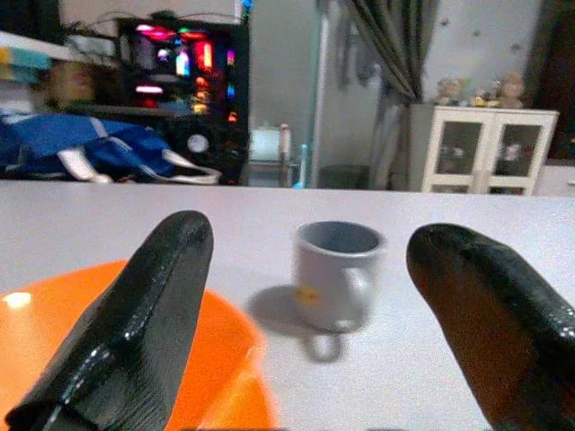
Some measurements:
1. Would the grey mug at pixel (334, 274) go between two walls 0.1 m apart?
Yes.
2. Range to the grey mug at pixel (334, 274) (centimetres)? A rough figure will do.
Maybe 30 cm.
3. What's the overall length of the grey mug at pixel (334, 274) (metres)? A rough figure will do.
Approximately 0.11 m.
